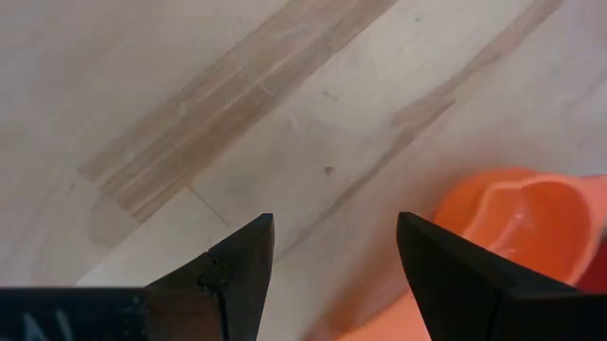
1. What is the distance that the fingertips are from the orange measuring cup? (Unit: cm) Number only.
8.7
